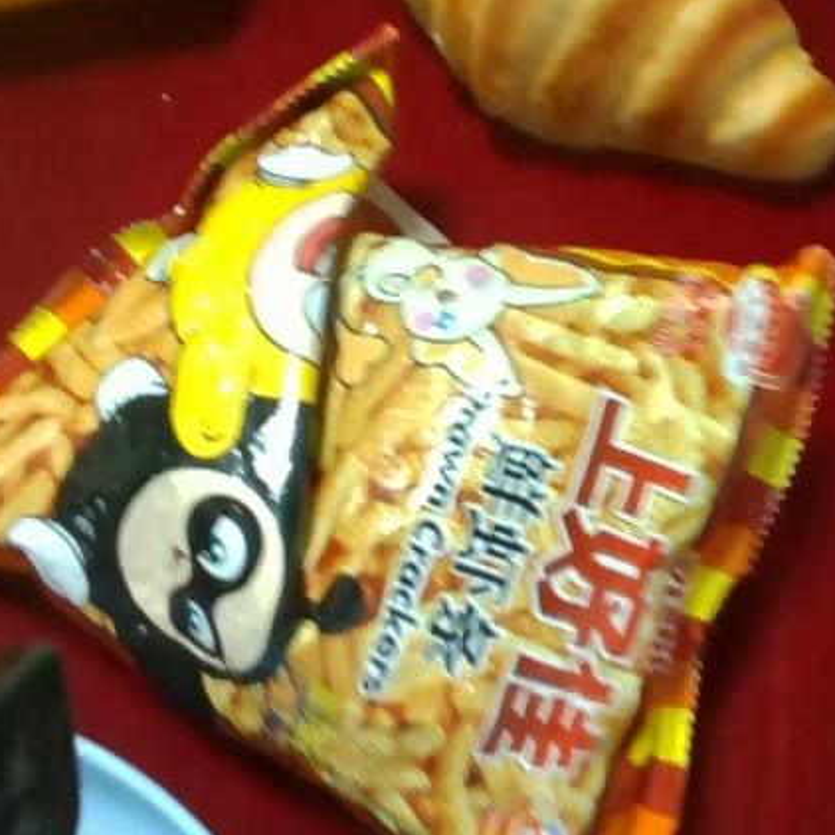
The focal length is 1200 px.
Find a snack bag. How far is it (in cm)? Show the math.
Pixel: (562, 428)
Edges: (322, 459), (726, 592)
Span in pixels = √((726 − 322)² + (592 − 459)²) = 425 px
Physical span ≈ 9.4 cm
Depth = focal length × physical span / span in pixels = 1200 × 9.4 / 425 = 26.5 cm
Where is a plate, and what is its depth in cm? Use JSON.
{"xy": [135, 834], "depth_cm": 26.9}
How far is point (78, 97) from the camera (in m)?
0.344
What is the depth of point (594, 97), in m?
0.327
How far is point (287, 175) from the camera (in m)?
0.277
